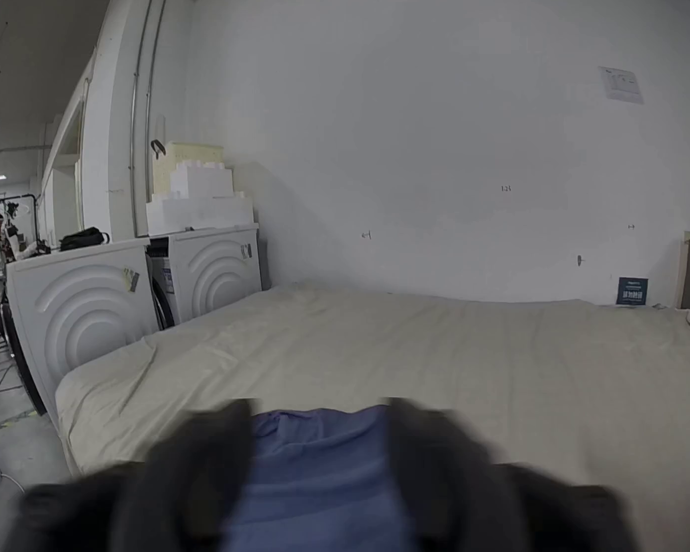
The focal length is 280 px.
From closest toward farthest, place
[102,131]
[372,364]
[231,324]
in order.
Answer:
[372,364] < [231,324] < [102,131]

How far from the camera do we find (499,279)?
1104 millimetres

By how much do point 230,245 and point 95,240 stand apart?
657 millimetres

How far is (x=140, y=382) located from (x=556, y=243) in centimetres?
148.9

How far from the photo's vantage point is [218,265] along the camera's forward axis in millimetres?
1231

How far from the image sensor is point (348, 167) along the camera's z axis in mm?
1306

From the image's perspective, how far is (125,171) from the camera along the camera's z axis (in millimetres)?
1400

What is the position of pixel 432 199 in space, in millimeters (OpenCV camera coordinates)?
(383, -333, 1171)

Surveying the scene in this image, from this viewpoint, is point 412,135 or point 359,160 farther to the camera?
point 359,160

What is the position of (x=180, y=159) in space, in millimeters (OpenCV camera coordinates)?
(-833, -605, 1201)

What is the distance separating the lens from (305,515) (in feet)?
0.850

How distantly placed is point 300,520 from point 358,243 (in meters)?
1.208

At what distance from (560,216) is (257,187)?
157.0 cm

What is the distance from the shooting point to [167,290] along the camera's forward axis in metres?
1.027

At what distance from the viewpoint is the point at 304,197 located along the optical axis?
56.94 inches

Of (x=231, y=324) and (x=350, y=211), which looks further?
(x=350, y=211)

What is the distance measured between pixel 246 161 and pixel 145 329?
1161 mm

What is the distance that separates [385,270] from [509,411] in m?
0.958

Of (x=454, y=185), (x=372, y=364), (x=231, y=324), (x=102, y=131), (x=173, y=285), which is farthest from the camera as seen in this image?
(x=102, y=131)

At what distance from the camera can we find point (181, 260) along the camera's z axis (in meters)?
1.036

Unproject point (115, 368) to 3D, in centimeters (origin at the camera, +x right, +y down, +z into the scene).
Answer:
(-62.2, 25.6, 57.0)

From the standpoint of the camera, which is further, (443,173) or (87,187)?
(87,187)

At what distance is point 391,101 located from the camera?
1.140 m
